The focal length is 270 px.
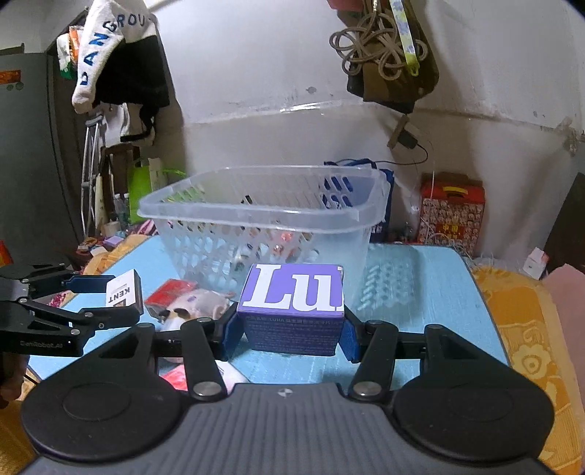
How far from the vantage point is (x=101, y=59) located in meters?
0.64

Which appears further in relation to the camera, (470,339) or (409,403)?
(470,339)

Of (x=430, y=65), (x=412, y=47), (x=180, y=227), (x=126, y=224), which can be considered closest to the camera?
(x=180, y=227)

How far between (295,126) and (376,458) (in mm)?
1063

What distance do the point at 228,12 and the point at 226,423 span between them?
129.0 centimetres

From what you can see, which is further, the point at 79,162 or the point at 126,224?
the point at 79,162

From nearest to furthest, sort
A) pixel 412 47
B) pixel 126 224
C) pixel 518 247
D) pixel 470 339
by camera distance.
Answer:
pixel 470 339
pixel 412 47
pixel 518 247
pixel 126 224

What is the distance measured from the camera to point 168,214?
0.26m

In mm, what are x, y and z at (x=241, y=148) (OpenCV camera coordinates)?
(-195, -397, 1085)

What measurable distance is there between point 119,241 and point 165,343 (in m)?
1.30

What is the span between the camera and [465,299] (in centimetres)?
27.4

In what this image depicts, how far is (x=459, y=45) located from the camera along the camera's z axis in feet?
2.08

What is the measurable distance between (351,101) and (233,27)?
1.941ft

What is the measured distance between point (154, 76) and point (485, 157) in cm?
140.0

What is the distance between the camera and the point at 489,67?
623 millimetres

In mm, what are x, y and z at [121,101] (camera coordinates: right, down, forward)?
(-681, -578, 847)

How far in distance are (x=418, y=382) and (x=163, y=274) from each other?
39.9cm

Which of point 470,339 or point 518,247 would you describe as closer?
point 470,339

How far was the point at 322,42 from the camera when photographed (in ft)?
2.63

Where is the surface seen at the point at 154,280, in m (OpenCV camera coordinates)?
(-0.200, 0.057, 0.372)

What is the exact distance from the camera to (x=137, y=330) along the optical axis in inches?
3.17

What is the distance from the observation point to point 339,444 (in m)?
0.04

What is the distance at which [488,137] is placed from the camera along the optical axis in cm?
74.8
